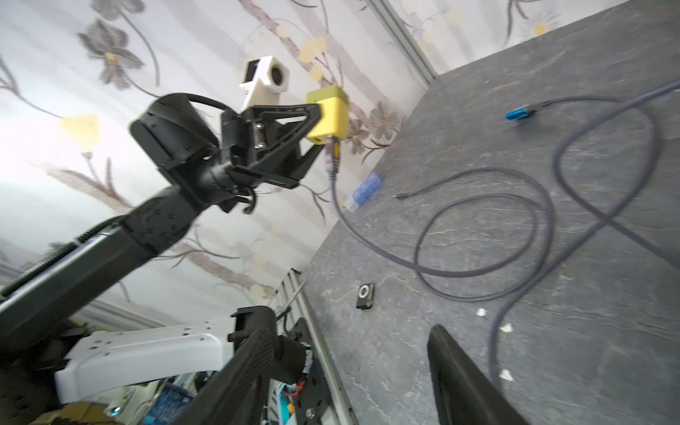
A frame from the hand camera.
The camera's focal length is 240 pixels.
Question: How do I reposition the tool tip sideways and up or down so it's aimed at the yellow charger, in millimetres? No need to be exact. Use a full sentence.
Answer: In the wrist camera view, aligning the jaws with the yellow charger takes a move of 17 mm left and 73 mm up.

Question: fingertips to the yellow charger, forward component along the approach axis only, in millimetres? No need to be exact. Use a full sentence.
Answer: In the gripper's forward direction, the gap from the tips to the yellow charger measures 191 mm.

